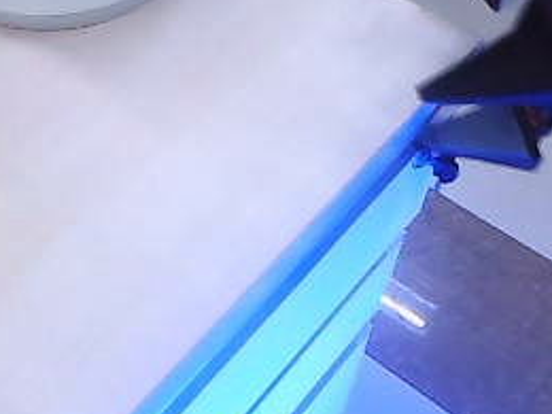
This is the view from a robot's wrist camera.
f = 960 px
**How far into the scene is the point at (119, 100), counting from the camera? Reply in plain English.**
Around 584 millimeters.

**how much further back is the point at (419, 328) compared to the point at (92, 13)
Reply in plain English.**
About 808 millimeters further away.

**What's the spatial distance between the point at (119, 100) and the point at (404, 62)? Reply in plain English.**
My estimate is 186 millimeters.

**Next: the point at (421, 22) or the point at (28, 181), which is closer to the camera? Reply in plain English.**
Going with the point at (28, 181).

